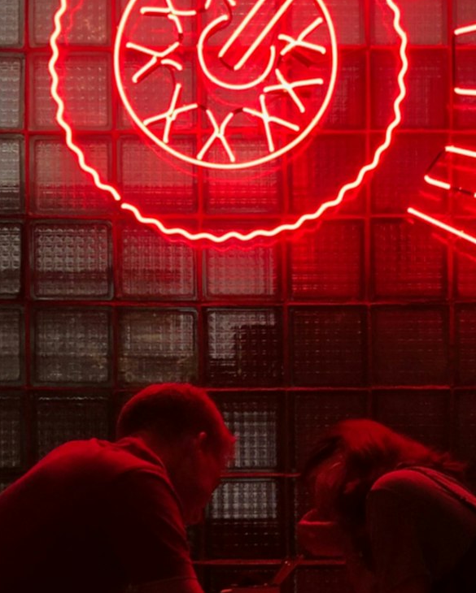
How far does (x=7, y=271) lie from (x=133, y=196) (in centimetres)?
48

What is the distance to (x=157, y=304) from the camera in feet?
12.4

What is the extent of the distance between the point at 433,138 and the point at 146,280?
1.06 m

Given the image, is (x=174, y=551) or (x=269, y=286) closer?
(x=174, y=551)

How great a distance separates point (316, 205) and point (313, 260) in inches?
7.2

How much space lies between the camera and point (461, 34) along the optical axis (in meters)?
3.75

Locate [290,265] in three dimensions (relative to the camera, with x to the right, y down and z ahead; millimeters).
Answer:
(172, -103, 3783)

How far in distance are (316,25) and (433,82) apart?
0.43m

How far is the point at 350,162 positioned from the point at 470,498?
145 cm

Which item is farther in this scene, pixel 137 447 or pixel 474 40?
pixel 474 40

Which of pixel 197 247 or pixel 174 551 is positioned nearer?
pixel 174 551

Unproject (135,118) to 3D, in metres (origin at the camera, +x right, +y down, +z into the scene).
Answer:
(-0.32, -0.56, 3.62)

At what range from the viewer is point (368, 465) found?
9.35ft

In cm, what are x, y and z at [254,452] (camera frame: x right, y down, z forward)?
(5, 52, 376)

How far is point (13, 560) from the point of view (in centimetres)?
238

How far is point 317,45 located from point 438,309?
0.94m

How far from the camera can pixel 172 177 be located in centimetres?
382

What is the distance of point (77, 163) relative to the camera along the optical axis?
3827 mm

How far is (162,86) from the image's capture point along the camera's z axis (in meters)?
3.79

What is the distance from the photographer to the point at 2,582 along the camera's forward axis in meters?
2.36

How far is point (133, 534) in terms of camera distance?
2362 mm
